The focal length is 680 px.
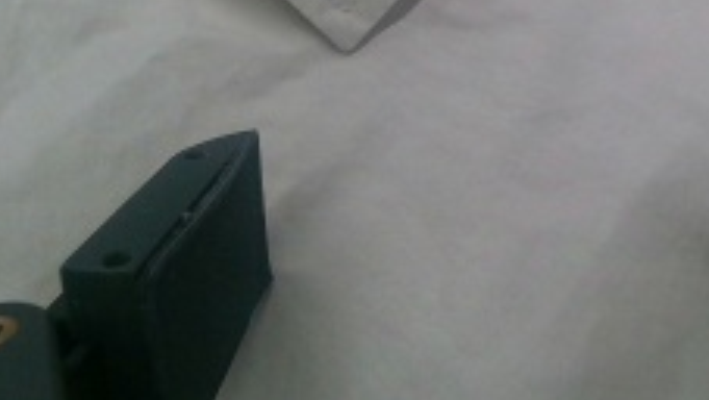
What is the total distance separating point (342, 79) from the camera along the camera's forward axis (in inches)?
4.67

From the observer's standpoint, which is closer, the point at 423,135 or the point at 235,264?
the point at 235,264

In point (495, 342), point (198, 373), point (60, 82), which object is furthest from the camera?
point (60, 82)

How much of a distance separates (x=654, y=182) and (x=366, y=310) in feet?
0.160

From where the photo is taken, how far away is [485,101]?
11.2cm

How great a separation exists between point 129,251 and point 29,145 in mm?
53

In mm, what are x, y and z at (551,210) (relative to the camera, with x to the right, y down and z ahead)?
(31, 2, 103)

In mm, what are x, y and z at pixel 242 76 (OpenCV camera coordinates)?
(-19, -22, 120)

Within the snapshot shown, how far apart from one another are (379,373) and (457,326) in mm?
13

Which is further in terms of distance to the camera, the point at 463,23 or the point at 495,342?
the point at 463,23

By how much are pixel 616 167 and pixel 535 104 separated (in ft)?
0.055

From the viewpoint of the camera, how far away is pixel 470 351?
95 millimetres

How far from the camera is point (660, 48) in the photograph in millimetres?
111

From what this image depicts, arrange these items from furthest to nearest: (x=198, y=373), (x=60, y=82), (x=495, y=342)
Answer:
(x=60, y=82)
(x=495, y=342)
(x=198, y=373)

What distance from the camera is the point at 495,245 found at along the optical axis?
0.102 meters

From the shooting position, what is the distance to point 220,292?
7.9 cm

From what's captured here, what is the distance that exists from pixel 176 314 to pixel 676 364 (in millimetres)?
66

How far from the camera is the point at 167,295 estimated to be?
0.225 ft

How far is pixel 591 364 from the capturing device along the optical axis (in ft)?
0.303

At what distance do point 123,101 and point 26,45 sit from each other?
0.76 inches

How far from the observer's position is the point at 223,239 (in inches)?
3.16

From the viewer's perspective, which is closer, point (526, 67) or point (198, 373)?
point (198, 373)

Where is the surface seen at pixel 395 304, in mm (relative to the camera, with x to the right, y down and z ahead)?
(6, 15, 100)
